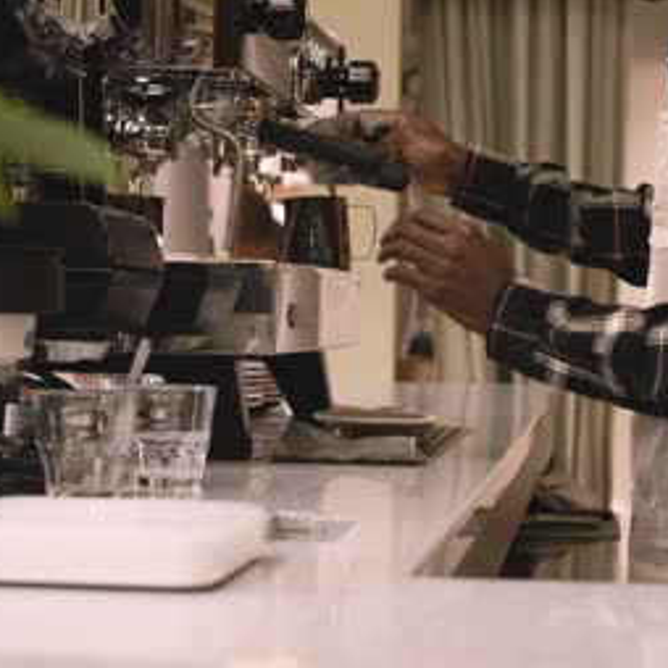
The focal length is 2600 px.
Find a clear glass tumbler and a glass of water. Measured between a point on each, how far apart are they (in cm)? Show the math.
Clear glass tumbler: pixel (85, 443), depth ≈ 210.3 cm
Glass of water: pixel (172, 437), depth ≈ 220.3 cm
Offset across the image ≈ 6.0 cm
Depth offset = 220.3 - 210.3 = 10.0 cm
Total distance = √(offset across the image² + depth offset²) = √(6.0² + 10.0²) = 11.7 cm
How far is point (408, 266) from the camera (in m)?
2.72
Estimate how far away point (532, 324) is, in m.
2.61
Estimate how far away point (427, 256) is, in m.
2.68
